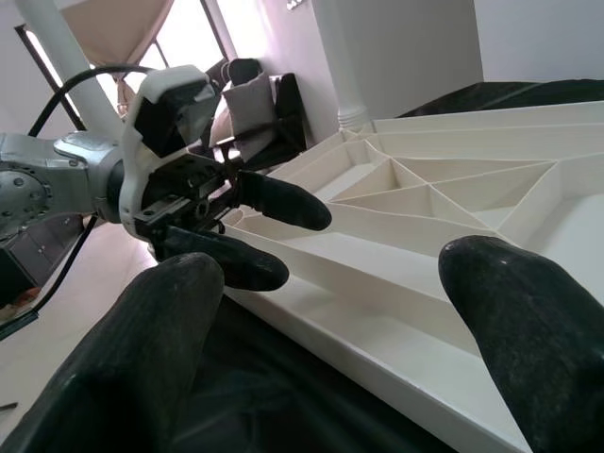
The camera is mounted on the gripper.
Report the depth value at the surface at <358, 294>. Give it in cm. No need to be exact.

25 cm

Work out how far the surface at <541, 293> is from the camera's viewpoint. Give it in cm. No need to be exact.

7 cm

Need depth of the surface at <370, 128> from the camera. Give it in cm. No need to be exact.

50 cm

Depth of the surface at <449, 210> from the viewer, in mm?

297 mm

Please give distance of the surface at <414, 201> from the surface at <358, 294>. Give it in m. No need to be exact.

0.11 m

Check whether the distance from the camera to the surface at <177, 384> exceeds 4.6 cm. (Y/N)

Y

